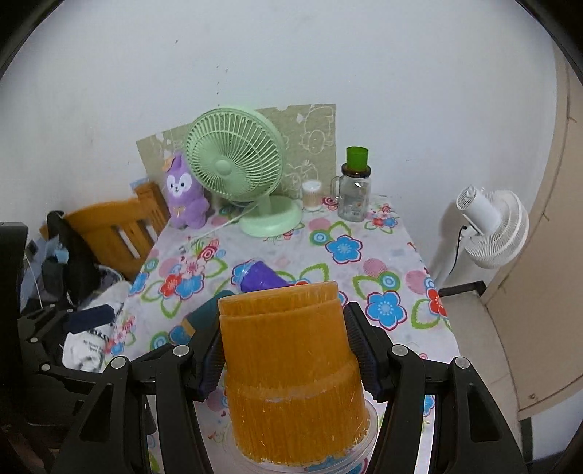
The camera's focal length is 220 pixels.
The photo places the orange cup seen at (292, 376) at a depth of 70 mm.
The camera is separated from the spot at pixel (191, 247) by 565 mm.
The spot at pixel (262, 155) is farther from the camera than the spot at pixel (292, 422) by 309 mm.
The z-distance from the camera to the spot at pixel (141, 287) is 474 mm.
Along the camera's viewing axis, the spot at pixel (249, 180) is 412 mm out.
